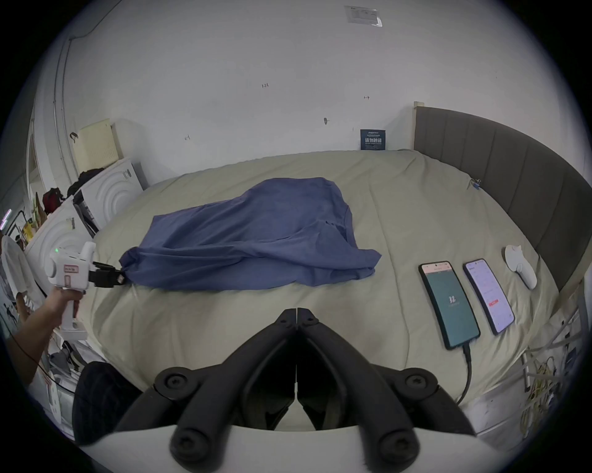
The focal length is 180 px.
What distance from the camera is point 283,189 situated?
482mm

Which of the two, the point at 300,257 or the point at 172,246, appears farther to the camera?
the point at 172,246

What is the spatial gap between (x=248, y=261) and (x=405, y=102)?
4.206 ft

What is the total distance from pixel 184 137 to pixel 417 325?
1.541m

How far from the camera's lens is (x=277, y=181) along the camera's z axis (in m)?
0.497

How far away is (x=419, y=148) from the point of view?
0.791 m

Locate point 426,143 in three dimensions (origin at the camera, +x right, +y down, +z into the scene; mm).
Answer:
(733, -525, 715)

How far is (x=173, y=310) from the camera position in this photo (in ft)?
0.853

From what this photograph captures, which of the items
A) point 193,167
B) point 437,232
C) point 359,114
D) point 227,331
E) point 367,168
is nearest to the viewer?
point 227,331

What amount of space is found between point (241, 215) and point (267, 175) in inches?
11.88

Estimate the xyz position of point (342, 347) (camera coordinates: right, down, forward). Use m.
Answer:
(0.021, 0.049, 0.066)

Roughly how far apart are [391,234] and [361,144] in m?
0.915

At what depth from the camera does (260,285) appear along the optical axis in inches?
11.34

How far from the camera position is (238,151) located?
106.6 centimetres

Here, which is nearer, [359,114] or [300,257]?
[300,257]

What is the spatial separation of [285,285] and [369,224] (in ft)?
0.751

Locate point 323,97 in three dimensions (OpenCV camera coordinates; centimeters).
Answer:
(16.7, -83.3, 82.6)

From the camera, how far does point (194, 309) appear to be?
0.263 meters

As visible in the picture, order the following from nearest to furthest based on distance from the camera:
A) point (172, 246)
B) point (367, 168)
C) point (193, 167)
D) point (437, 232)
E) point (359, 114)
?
point (437, 232) < point (172, 246) < point (367, 168) < point (359, 114) < point (193, 167)

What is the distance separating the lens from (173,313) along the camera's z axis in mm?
256

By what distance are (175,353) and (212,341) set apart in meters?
0.078

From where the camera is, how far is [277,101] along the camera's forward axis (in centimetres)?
85.3

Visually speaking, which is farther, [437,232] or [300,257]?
[437,232]
